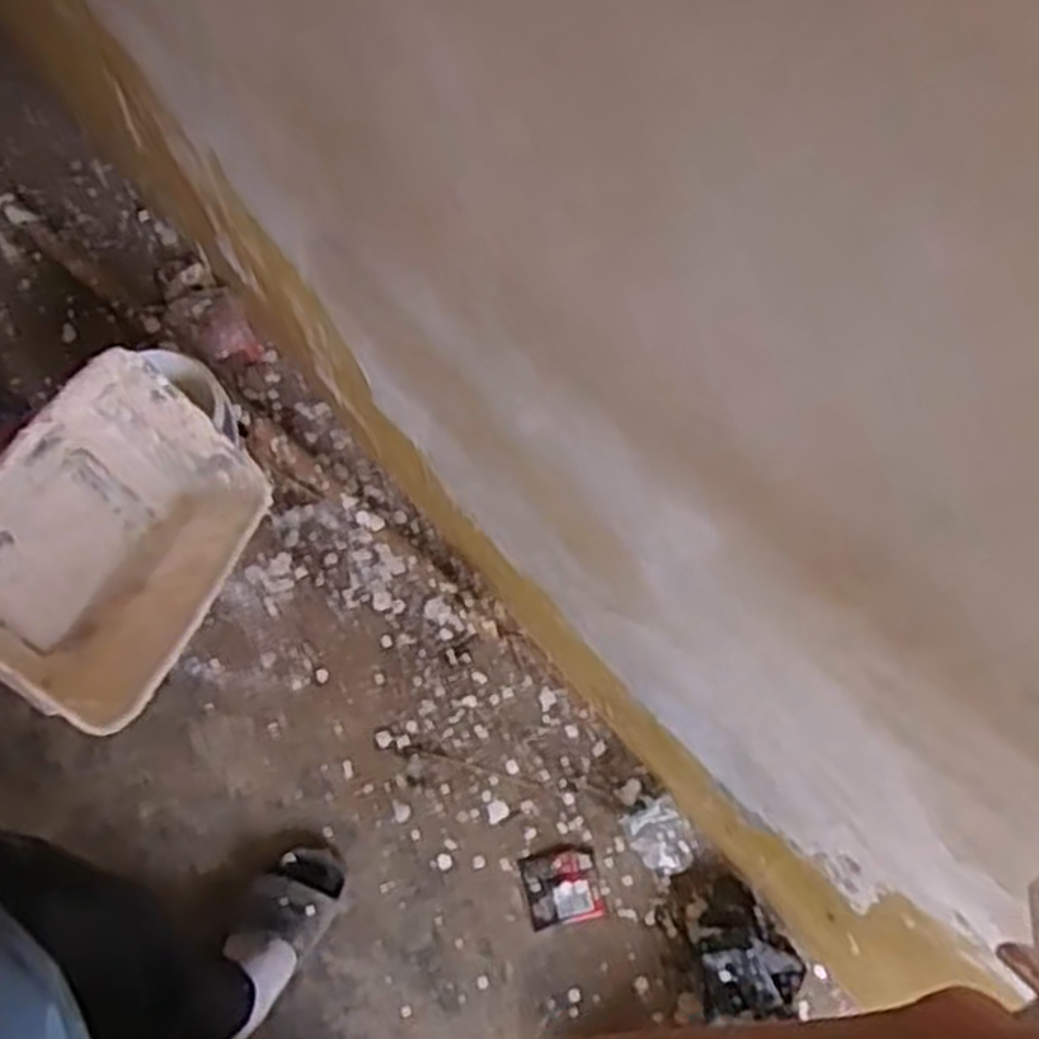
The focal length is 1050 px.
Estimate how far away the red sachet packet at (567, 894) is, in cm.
130.4
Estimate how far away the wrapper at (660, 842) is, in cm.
129.7
